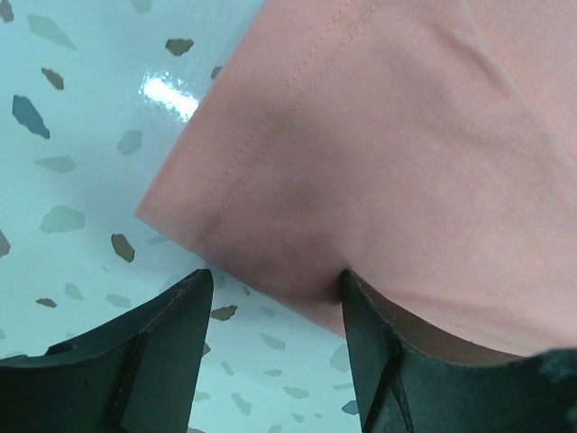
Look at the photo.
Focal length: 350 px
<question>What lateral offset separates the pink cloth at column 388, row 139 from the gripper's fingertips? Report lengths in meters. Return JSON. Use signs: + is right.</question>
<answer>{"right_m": 0.042}</answer>
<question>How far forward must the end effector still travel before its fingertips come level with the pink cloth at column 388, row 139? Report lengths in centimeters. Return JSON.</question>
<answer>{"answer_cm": 2.5}</answer>
